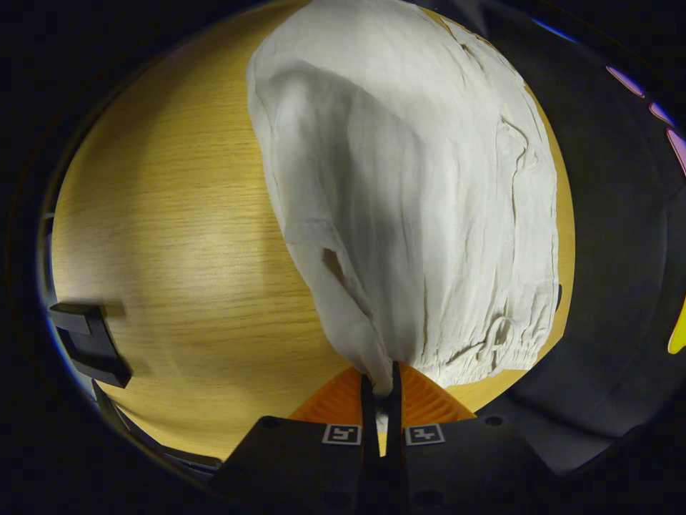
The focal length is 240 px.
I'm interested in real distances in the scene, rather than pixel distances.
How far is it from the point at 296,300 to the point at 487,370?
20.8cm

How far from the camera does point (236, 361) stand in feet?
0.348

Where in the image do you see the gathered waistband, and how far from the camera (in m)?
[499, 342], 0.167 m

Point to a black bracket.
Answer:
(88, 342)

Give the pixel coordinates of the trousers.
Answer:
[420, 186]

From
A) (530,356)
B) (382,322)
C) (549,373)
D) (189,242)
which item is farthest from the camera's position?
(549,373)

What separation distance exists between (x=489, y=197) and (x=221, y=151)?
7.91 inches

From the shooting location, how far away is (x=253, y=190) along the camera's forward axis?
0.105 metres

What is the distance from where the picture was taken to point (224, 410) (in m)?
0.100

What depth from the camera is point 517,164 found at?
184 mm

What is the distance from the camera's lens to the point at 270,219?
11.0 centimetres

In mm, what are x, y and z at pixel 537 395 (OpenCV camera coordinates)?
(495, 422, 327)

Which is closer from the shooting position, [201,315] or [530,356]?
[201,315]

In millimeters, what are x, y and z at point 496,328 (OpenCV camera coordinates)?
(138, 75, 166)

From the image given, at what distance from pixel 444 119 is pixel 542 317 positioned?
0.921 ft

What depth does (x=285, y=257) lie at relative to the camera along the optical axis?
115 millimetres

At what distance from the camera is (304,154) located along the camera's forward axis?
106 millimetres

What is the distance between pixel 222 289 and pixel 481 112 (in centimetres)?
27.6

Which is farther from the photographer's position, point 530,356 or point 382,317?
point 530,356

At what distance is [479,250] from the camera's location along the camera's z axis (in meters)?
0.158
